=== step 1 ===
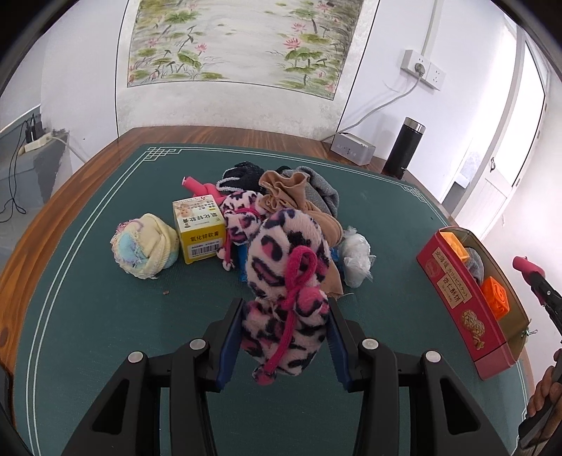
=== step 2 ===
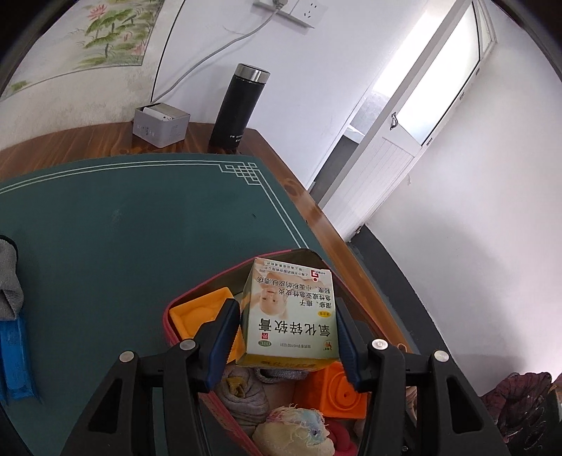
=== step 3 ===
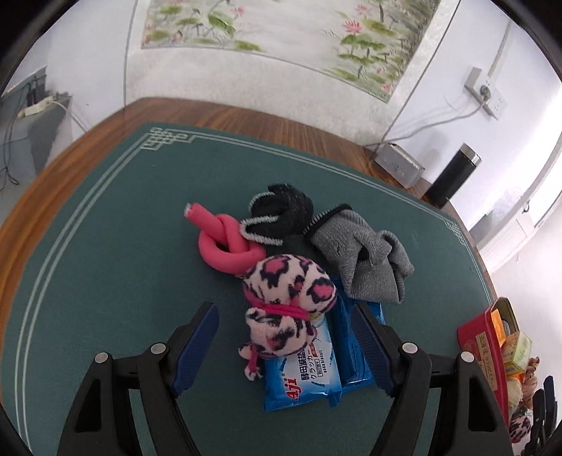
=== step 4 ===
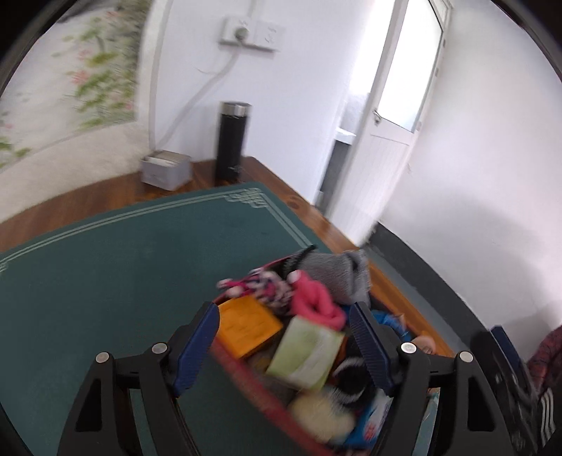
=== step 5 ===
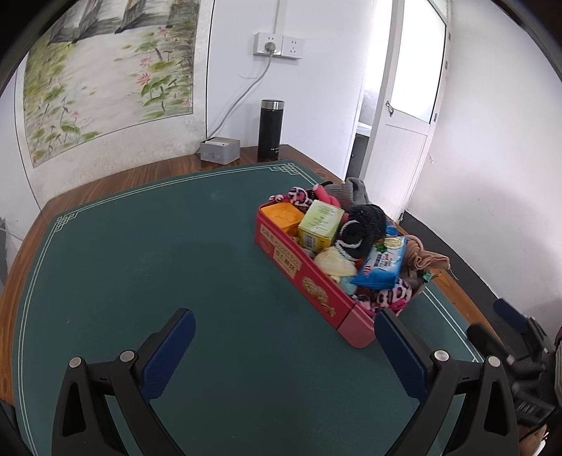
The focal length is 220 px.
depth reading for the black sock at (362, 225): 0.249 m
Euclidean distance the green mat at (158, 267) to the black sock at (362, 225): 0.293 m
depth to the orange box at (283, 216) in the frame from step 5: 0.317 m
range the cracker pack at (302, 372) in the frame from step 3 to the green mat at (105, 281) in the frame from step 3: 0.163 m
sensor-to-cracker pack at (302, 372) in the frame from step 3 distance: 0.118 m
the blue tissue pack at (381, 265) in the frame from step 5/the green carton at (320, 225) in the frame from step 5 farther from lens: The green carton
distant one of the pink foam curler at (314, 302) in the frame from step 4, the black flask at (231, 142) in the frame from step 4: The black flask
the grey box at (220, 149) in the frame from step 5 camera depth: 0.553 m
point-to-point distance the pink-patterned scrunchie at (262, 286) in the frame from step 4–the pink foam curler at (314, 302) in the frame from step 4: 0.051 m
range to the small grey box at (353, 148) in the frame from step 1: 0.526 m
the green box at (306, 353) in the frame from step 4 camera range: 0.151 m
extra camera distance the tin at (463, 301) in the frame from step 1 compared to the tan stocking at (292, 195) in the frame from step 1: 0.031 m
